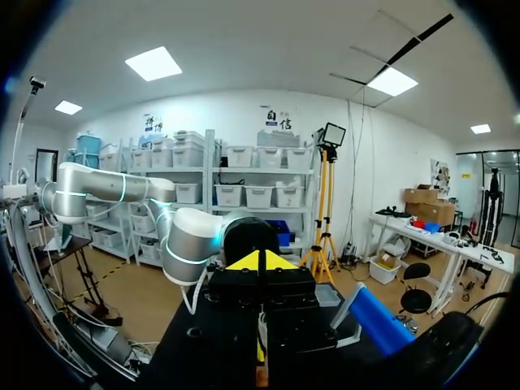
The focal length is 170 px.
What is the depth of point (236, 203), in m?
1.80
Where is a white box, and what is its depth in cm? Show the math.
Location: (258, 195)
Endpoints: (246, 197), (270, 197)
Span in pixels = 270 − 246 = 24 px
Physical span ≈ 24.8 cm
Depth = focal length × physical span / span in pixels = 170 × 24.8 / 24 = 175.7 cm
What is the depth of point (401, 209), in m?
2.48
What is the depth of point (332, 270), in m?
2.15
